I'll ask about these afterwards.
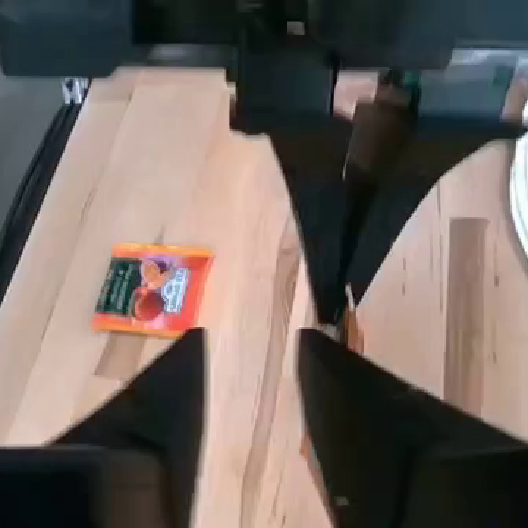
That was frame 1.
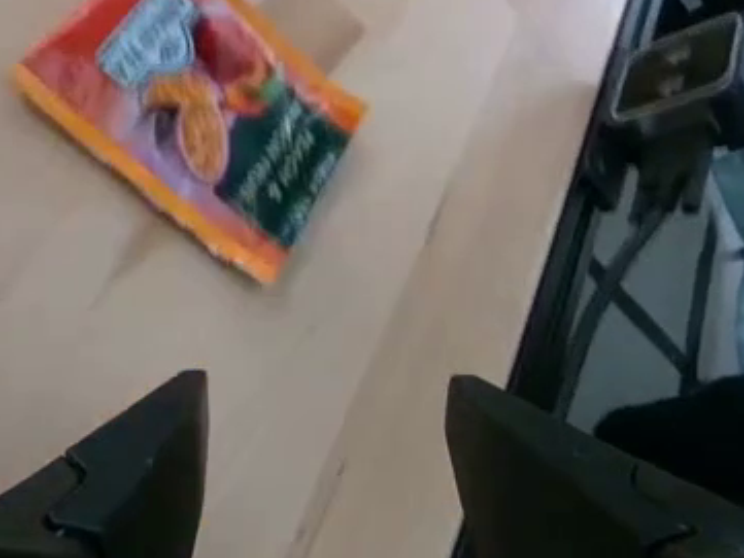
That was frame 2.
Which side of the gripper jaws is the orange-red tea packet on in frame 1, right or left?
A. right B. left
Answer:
B
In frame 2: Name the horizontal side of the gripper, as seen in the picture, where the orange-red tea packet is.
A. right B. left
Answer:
B
